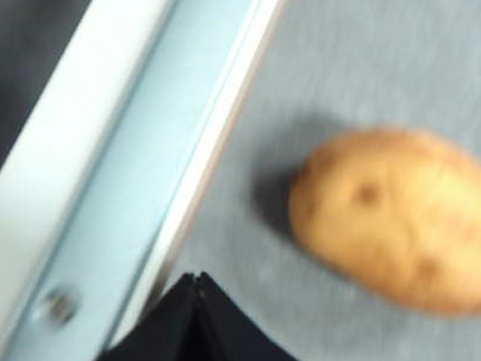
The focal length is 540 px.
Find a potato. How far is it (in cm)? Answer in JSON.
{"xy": [395, 207], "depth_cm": 19.0}
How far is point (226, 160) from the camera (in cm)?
22.7
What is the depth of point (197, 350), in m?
0.113
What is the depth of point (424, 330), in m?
0.234
